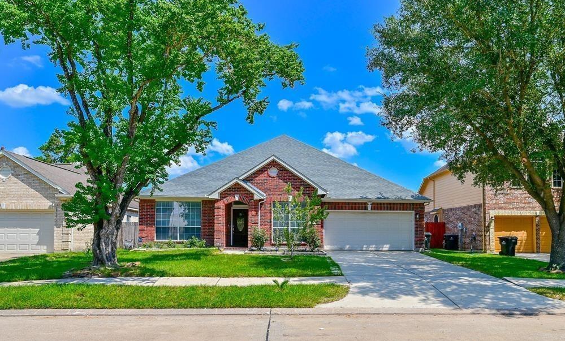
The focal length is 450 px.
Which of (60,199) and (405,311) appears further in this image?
(60,199)

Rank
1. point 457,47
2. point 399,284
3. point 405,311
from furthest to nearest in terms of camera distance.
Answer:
point 457,47, point 399,284, point 405,311

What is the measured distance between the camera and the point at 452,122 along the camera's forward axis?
13.9m

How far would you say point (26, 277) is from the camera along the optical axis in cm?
1183

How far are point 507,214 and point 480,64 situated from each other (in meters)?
13.0

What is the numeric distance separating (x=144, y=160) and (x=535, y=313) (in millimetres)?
9966

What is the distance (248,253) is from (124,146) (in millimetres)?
8845

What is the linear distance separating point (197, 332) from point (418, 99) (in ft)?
33.3

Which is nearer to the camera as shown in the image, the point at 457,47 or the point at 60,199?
the point at 457,47

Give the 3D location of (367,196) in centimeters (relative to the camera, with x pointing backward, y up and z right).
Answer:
(-2185, -126, 410)

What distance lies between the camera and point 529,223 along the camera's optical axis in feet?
78.3

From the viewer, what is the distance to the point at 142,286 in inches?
407

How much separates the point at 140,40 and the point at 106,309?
24.5ft

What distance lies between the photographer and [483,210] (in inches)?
922

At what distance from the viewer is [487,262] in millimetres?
16518

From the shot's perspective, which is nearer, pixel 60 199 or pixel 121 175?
pixel 121 175

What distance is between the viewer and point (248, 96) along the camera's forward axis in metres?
14.3

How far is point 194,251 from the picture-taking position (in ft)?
63.3

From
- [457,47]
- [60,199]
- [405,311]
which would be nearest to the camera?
[405,311]

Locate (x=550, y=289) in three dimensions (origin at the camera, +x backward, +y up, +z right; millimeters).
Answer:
(-10729, -2813, 6334)

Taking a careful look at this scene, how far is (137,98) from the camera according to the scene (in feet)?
42.6

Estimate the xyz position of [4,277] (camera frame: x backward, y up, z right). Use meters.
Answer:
(-11.89, -2.83, -7.36)

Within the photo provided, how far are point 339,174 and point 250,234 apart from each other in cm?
624
